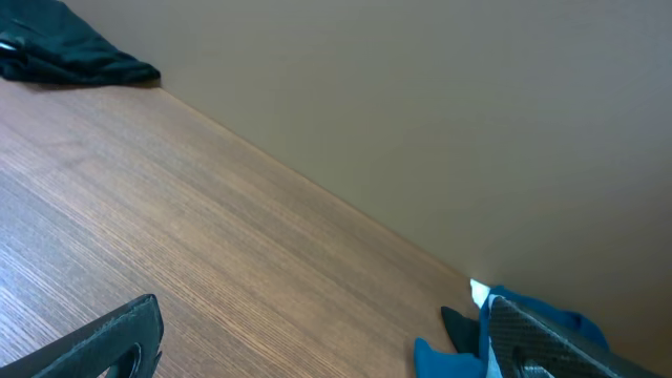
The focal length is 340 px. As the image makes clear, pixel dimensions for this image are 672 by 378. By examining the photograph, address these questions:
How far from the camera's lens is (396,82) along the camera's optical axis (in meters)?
0.542

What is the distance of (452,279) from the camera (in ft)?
1.905

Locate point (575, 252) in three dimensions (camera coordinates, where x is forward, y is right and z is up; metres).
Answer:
(0.536, 0.386, -0.103)

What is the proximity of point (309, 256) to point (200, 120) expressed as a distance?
1.230 ft

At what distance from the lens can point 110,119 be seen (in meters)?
0.504

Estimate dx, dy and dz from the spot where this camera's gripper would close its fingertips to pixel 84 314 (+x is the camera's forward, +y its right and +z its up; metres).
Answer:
(0.157, -0.185, -0.060)

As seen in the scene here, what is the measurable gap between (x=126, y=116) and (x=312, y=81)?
0.304 metres

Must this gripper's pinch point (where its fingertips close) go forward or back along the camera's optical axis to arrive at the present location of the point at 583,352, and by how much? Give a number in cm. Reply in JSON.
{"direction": "back", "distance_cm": 3.1}

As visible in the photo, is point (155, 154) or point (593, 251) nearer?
point (155, 154)

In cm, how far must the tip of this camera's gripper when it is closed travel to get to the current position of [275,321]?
26.1

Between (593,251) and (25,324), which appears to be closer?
(25,324)

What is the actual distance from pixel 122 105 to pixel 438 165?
1.736 ft

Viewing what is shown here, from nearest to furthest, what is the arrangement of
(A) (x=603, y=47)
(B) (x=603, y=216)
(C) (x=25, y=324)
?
(C) (x=25, y=324), (A) (x=603, y=47), (B) (x=603, y=216)

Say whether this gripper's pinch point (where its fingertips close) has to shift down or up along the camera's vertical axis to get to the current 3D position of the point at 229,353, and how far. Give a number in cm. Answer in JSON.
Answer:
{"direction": "down", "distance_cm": 10.2}

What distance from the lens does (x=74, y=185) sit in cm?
35.6

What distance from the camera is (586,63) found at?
44.7 centimetres

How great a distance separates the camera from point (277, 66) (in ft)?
1.973

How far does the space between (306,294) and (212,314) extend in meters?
0.112

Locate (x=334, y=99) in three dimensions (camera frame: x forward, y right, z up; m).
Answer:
(0.586, 0.003, 0.152)

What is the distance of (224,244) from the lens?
15.35 inches

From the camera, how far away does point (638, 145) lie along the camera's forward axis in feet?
1.504

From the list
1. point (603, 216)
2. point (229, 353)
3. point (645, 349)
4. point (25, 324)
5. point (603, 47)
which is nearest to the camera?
point (25, 324)

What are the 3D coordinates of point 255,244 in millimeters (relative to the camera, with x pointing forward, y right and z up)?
(417, -94, -69)

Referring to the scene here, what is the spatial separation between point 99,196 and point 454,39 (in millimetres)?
499

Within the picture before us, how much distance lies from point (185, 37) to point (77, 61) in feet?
0.614

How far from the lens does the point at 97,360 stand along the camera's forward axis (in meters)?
0.068
